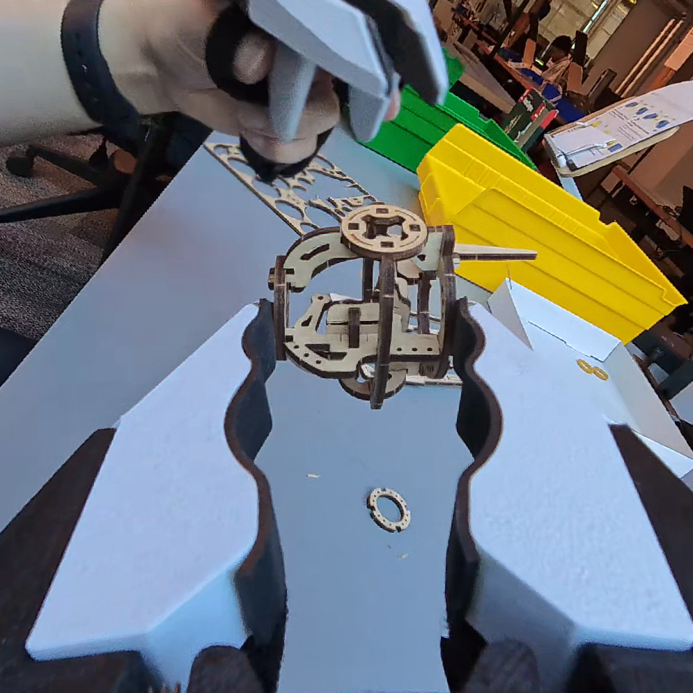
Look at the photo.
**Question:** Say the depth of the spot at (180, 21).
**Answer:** about 27cm

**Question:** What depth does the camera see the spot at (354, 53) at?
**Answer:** about 17cm

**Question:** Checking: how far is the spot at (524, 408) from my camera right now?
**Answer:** about 9cm

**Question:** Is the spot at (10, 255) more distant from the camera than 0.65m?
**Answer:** yes

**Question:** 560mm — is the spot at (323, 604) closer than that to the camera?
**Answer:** yes

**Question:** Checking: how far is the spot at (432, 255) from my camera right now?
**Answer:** about 14cm

